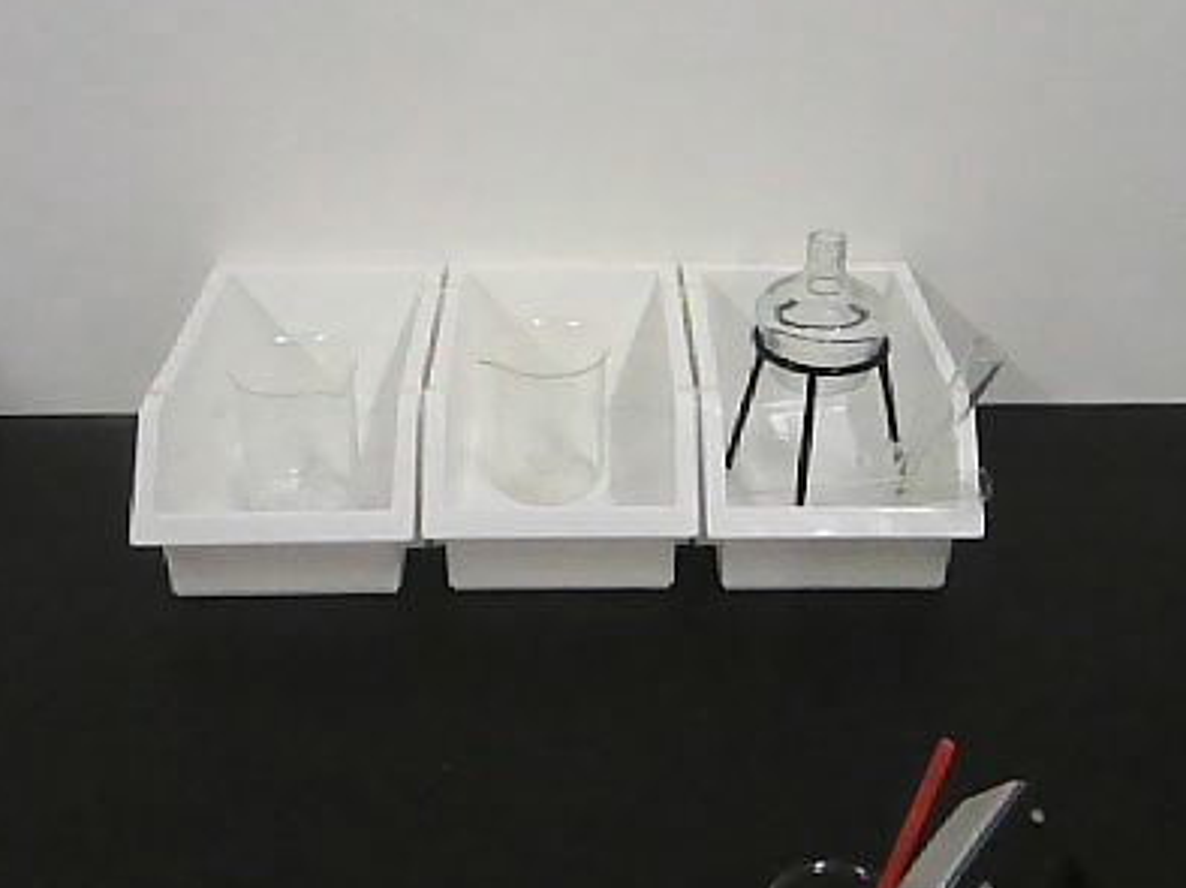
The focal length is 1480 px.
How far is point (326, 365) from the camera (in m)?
1.00
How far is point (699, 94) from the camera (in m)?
0.96
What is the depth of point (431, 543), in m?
0.82
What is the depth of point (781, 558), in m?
0.84
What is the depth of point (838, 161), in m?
0.97
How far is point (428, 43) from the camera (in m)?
0.94
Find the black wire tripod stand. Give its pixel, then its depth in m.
(808, 371), 0.860 m
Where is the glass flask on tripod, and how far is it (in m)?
(820, 332), 0.885 m
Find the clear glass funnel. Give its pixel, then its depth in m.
(940, 371), 0.888 m
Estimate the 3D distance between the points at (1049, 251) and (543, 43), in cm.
36.9
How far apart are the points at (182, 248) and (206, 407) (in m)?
0.13
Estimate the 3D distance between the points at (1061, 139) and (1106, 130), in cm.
3.1
